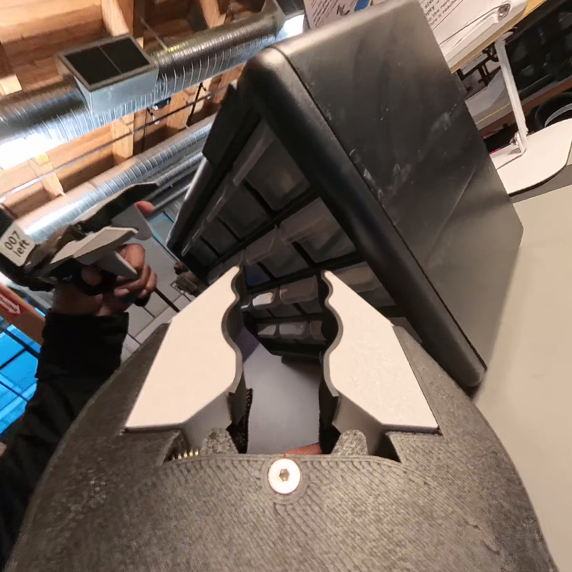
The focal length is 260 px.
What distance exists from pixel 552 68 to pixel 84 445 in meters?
1.854

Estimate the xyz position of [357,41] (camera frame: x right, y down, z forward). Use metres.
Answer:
(0.036, -0.121, 0.136)

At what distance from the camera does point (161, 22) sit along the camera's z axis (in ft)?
10.798

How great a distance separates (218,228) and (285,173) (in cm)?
10.9

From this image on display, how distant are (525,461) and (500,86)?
6.655 feet

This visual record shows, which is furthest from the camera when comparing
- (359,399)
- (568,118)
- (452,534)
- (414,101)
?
(568,118)

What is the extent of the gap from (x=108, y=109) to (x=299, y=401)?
127.06 inches

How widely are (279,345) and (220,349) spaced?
27.4cm

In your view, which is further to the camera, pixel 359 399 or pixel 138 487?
pixel 359 399

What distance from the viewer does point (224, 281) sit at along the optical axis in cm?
11.7

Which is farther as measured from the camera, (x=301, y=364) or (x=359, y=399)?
(x=301, y=364)

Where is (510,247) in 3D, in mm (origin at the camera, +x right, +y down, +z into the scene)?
(170, -29, 203)

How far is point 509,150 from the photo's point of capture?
0.385 m

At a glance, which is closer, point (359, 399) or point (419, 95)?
point (359, 399)

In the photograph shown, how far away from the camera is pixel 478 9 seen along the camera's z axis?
31.5 cm

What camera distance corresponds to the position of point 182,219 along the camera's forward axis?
24.7 centimetres

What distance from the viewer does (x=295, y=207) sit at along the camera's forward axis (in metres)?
0.159

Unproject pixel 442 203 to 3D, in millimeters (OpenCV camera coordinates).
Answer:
(93, -49, 159)

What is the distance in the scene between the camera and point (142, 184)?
0.292 m

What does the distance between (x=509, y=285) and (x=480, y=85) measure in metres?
2.408

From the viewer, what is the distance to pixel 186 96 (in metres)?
4.421

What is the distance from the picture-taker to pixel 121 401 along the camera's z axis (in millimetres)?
66

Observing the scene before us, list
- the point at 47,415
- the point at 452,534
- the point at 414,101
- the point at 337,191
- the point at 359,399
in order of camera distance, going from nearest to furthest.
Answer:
the point at 452,534 < the point at 359,399 < the point at 337,191 < the point at 414,101 < the point at 47,415
